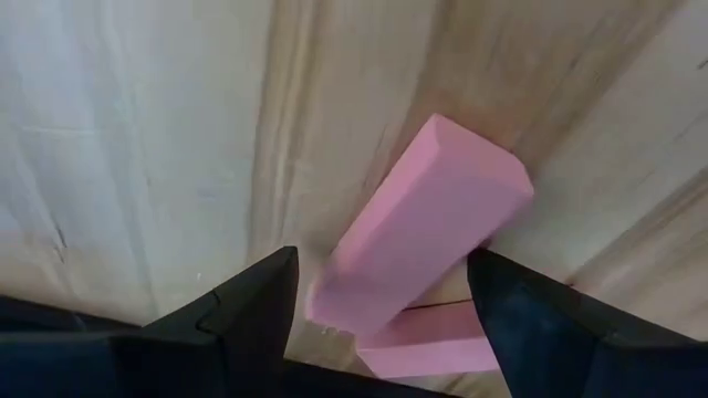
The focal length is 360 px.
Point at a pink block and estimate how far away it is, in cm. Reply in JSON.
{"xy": [456, 188], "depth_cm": 7.3}
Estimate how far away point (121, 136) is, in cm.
8.9
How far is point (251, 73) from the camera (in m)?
0.075
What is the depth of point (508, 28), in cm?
6.4
